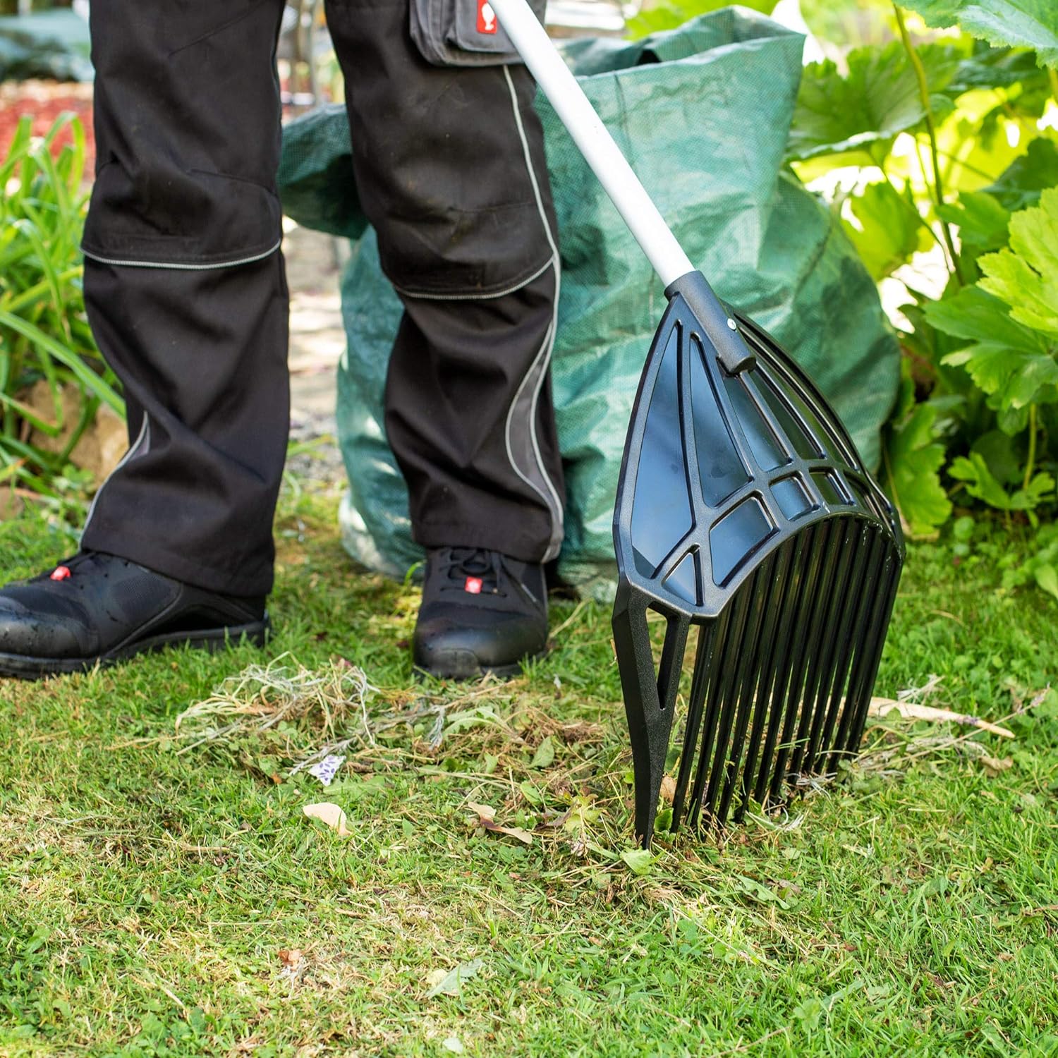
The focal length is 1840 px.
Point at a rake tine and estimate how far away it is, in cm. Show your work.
Pixel: (750, 681)
Opposite edges: (721, 821), (778, 554)
Size in pixels = sqrt((778 - 721)**2 + (821 - 554)**2) = 273 px
Actual size ~ 21.6 cm
Distance = focal length * actual size / size in pixels = 1840 * 21.6 / 273 = 145.6 cm
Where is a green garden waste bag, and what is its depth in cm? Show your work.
Pixel: (609, 283)
Opposite edges: (338, 427), (791, 173)
Size in pixels = sqrt((791 - 338)**2 + (427 - 173)**2) = 519 px
Actual size ~ 54.5 cm
Distance = focal length * actual size / size in pixels = 1840 * 54.5 / 519 = 193.2 cm
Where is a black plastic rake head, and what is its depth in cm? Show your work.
Pixel: (745, 573)
Opposite edges: (698, 277), (753, 802)
Size in pixels = sqrt((753 - 698)**2 + (802 - 277)**2) = 528 px
Actual size ~ 41.9 cm
Distance = focal length * actual size / size in pixels = 1840 * 41.9 / 528 = 146.0 cm
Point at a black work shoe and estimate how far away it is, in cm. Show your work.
Pixel: (479, 613)
Opposite edges: (415, 660), (543, 568)
Size in pixels = sqrt((543 - 415)**2 + (660 - 568)**2) = 158 px
Actual size ~ 15.3 cm
Distance = focal length * actual size / size in pixels = 1840 * 15.3 / 158 = 178.2 cm
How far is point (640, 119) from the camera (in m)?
1.88
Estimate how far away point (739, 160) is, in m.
1.91
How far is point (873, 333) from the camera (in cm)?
203.9
